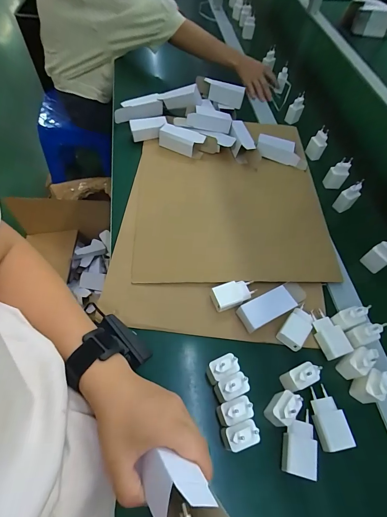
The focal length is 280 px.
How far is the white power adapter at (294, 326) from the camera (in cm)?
46.3
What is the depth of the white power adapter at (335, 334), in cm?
46.3
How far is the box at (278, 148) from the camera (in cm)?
67.8
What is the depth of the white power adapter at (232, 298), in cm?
48.2
